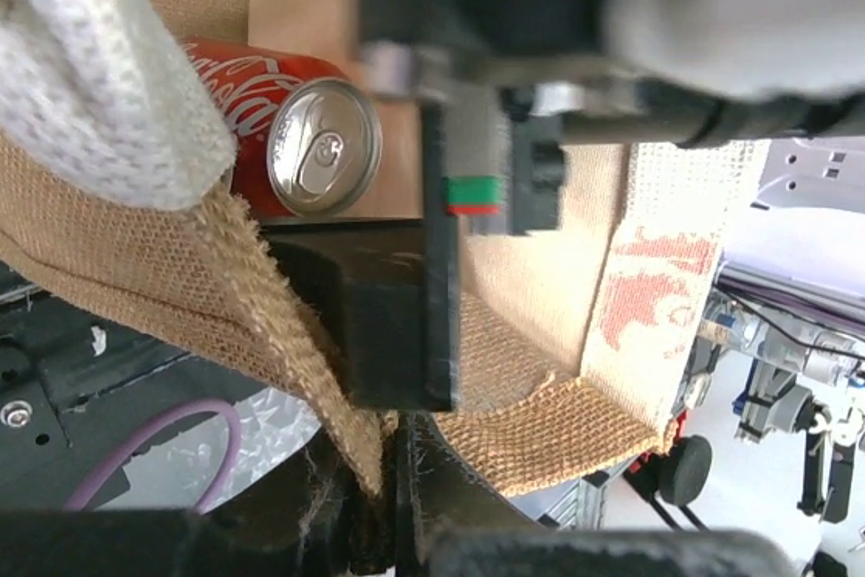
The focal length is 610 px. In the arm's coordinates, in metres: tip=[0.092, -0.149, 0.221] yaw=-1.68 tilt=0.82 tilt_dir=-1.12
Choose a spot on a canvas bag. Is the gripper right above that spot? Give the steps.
Canvas bag: at (248, 303)
Spot straight below the gripper: (102, 214)
Offset right in the picture ≈ -0.044 m, after correcting for the viewing angle (in raw pixels, the point is right of the landing spot)
Offset up in the picture ≈ 0.049 m, after correcting for the viewing angle (in raw pixels, the point is below the landing spot)
Picture right, in the arm's axes = (cos(yaw), sin(yaw)) = (cos(-1.68), sin(-1.68)) = (-0.109, -0.994)
Picture up, in the arm's axes = (-sin(yaw), cos(yaw)) = (0.994, -0.109)
Move = offset right · picture right + offset up · picture up = -0.044 · (-0.109, -0.994) + 0.049 · (0.994, -0.109) = (0.054, 0.038) m
Target = tip + move = (0.092, -0.149) + (0.054, 0.038) = (0.146, -0.111) m
Length of the move = √(0.054² + 0.038²) = 0.066 m
Lined up (within 0.02 m)? 0.066 ≥ 0.02, so no
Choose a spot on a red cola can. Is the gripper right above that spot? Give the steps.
Red cola can: at (289, 126)
Spot straight below the gripper: (102, 214)
Offset right in the picture ≈ 0.040 m
Offset up in the picture ≈ 0.050 m
Picture right, in the arm's axes = (cos(yaw), sin(yaw)) = (cos(-1.68), sin(-1.68)) = (-0.109, -0.994)
Picture up, in the arm's axes = (-sin(yaw), cos(yaw)) = (0.994, -0.109)
Move = offset right · picture right + offset up · picture up = 0.040 · (-0.109, -0.994) + 0.050 · (0.994, -0.109) = (0.045, -0.045) m
Target = tip + move = (0.092, -0.149) + (0.045, -0.045) = (0.137, -0.194) m
Length of the move = √(0.045² + (-0.045)²) = 0.064 m
Lined up (within 0.02 m)? 0.064 ≥ 0.02, so no
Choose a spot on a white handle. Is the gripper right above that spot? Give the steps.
White handle: at (56, 62)
Spot straight below the gripper: (102, 214)
Offset right in the picture ≈ -0.062 m
Offset up in the picture ≈ 0.081 m
Picture right, in the arm's axes = (cos(yaw), sin(yaw)) = (cos(-1.68), sin(-1.68)) = (-0.109, -0.994)
Picture up, in the arm's axes = (-sin(yaw), cos(yaw)) = (0.994, -0.109)
Move = offset right · picture right + offset up · picture up = -0.062 · (-0.109, -0.994) + 0.081 · (0.994, -0.109) = (0.087, 0.053) m
Target = tip + move = (0.092, -0.149) + (0.087, 0.053) = (0.179, -0.096) m
Length of the move = √(0.087² + 0.053²) = 0.102 m
Lined up (within 0.02 m)? 0.102 ≥ 0.02, so no
